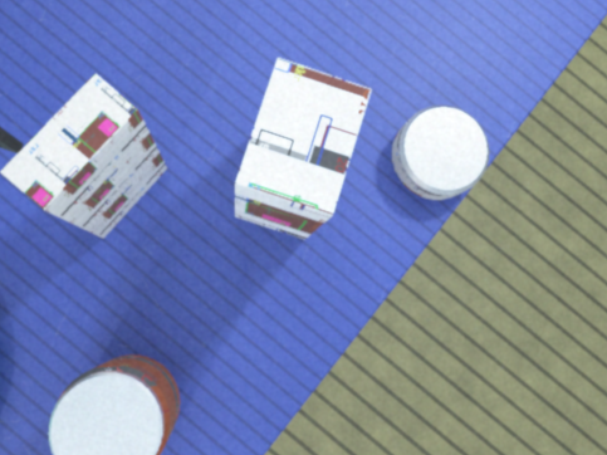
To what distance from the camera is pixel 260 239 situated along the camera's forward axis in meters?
0.558

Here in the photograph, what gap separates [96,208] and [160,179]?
105 mm

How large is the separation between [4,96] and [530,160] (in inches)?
46.77

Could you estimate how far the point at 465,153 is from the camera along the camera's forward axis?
0.554m

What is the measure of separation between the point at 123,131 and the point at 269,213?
0.135 meters

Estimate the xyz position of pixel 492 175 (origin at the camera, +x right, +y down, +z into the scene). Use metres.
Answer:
(0.436, -0.121, 1.403)

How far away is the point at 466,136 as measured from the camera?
1.824 ft

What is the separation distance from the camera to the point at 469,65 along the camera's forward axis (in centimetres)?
60.3

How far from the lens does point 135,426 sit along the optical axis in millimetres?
421

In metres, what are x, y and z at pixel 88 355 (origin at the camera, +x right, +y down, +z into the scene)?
(-0.190, 0.113, 0.528)

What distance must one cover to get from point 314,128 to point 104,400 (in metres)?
0.239

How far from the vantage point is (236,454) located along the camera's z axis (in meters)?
0.533

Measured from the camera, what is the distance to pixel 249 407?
1.768 ft

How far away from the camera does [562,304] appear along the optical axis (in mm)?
1384
